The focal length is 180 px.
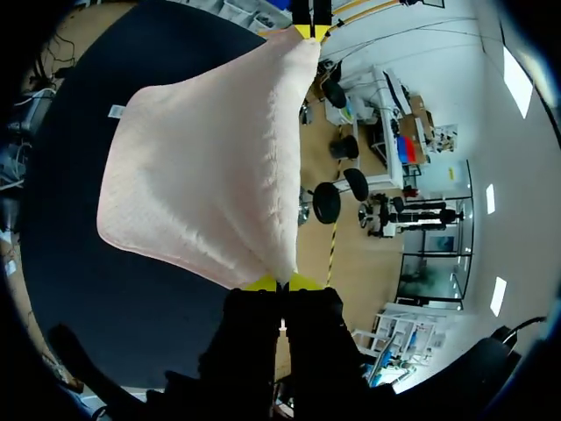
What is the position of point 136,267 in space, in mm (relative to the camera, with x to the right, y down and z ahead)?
(-294, 116, 263)

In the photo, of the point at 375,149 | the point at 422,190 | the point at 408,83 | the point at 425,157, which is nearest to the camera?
the point at 408,83

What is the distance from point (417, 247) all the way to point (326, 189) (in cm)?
351.8

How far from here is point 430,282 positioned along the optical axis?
2774mm

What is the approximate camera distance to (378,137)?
2.227m

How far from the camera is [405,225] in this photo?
2.114 meters

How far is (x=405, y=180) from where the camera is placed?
10.312ft

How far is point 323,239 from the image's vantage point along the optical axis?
1722 mm

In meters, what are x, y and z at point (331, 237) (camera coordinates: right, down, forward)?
(0.472, 0.284, 1.813)

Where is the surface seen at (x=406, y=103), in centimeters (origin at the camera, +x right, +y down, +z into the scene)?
(120.3, -105.1, 131.3)

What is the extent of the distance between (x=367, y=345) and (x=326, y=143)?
363.6 centimetres

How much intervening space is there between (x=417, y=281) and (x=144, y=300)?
4.435 meters

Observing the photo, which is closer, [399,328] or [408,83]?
[408,83]

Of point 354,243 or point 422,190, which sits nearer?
point 354,243

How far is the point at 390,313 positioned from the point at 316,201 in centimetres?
326.3

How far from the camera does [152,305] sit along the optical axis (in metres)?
0.272

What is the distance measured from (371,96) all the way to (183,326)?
264.6cm

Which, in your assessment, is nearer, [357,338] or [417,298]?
[357,338]

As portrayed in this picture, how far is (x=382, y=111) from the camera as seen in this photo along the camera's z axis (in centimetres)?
135.5

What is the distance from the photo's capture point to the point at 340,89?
125.3 cm

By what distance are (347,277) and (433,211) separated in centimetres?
138.3

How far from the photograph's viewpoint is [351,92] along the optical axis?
190.2 centimetres

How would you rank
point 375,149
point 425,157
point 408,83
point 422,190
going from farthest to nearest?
point 422,190
point 375,149
point 425,157
point 408,83
